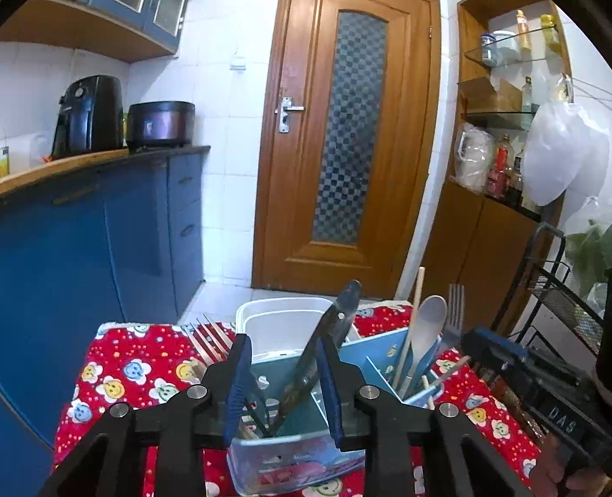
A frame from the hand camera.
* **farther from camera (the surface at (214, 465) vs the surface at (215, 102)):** The surface at (215, 102)
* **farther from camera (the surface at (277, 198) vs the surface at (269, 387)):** The surface at (277, 198)
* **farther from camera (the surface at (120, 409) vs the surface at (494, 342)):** The surface at (494, 342)
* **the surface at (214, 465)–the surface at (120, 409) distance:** 20.4 cm
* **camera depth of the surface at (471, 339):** 14.9 cm
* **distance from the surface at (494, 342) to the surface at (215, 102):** 138.1 cm
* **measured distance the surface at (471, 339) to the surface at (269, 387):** 15.0 cm
